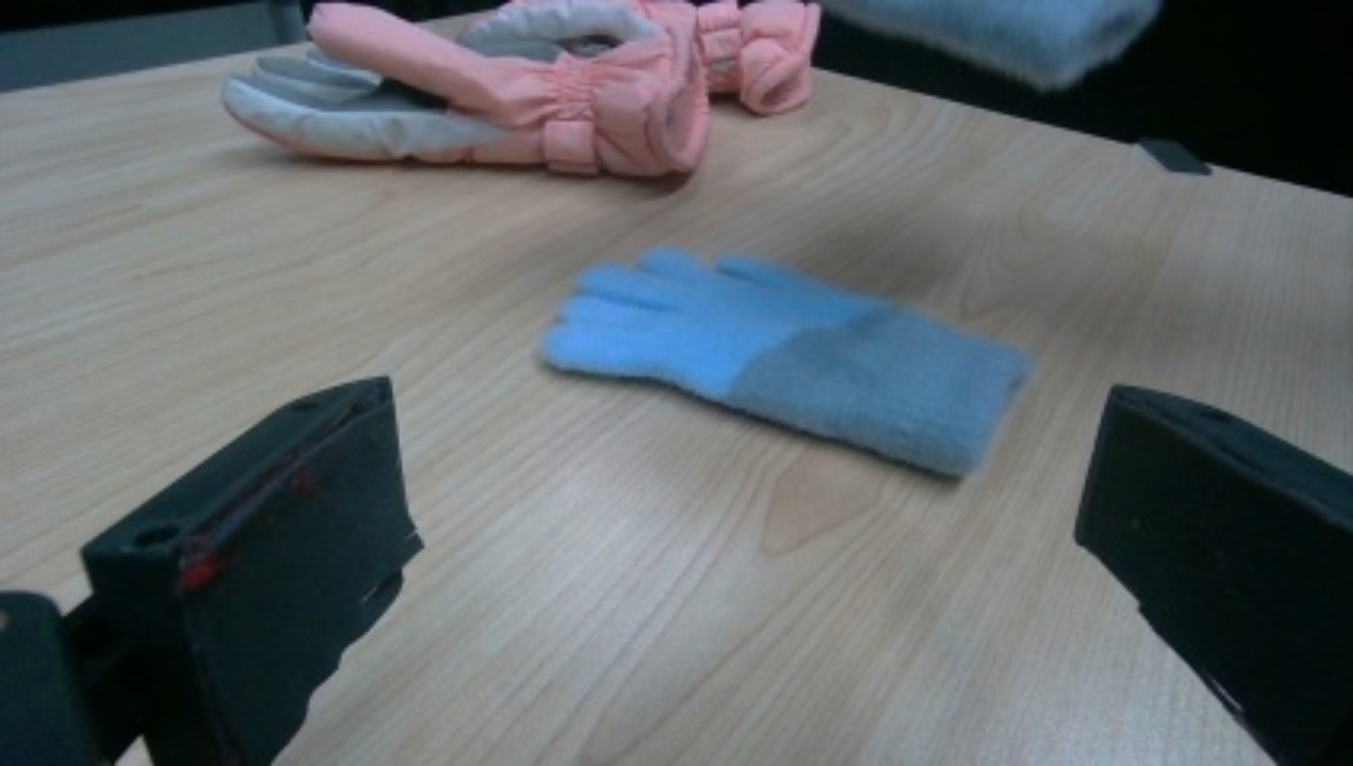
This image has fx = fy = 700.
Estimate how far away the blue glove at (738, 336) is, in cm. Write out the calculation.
Physical span ≈ 13.1 cm
Opposite edges: (577, 292), (1002, 408)
Span in the image = √((1002 - 577)² + (408 - 292)²) = 441 px
Distance = focal length × physical span / span in the image = 700 × 13.1 / 441 = 20.8 cm
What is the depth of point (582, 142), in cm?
29.4
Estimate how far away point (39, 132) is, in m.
0.329
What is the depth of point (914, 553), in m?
0.159
